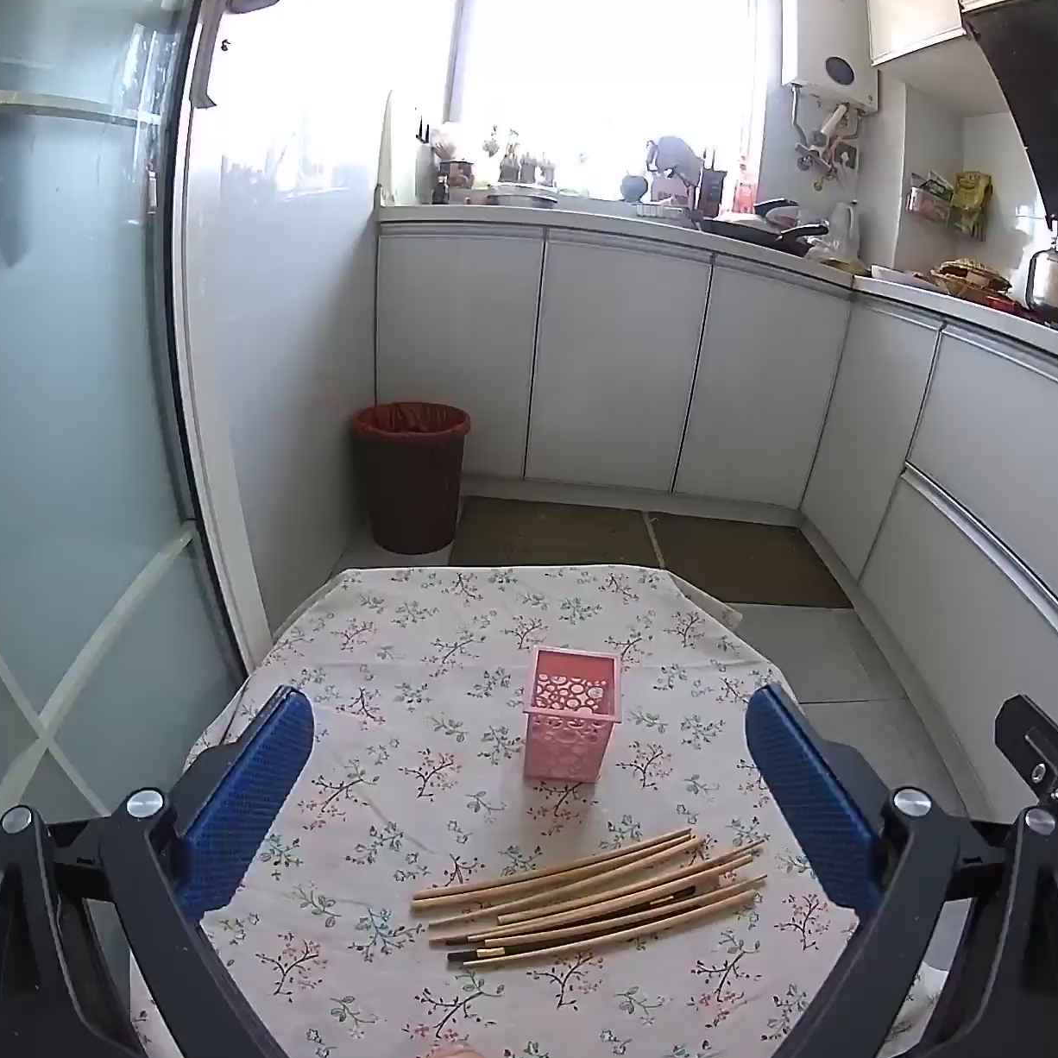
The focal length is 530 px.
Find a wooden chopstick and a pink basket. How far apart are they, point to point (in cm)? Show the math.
Wooden chopstick: pixel (453, 892), depth ≈ 34.4 cm
Pink basket: pixel (573, 689), depth ≈ 47.3 cm
Difference in the image plane ≈ 16.8 cm
Depth difference = 47.3 − 34.4 = 12.9 cm
Distance = √(difference in the image plane² + depth difference²) = √(16.8² + 12.9²) = 21.2 cm
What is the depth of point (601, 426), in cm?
133.6
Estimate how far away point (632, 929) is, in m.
0.323
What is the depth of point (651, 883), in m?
0.359
